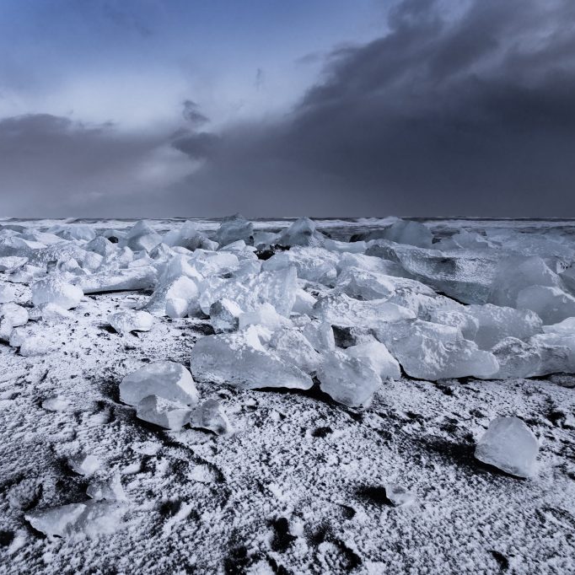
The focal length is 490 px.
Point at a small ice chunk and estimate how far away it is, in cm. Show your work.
Pixel: (244, 362)
Edge pixels: (191, 350), (310, 378)
Size in the image = sqrt((310 - 191)**2 + (378 - 350)**2) = 122 px
Physical size ~ 49.3 cm
Depth = focal length * physical size / size in the image = 490 * 49.3 / 122 = 198.0 cm
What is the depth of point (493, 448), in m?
1.541
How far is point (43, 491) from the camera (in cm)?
135.7
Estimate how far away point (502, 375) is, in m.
2.151
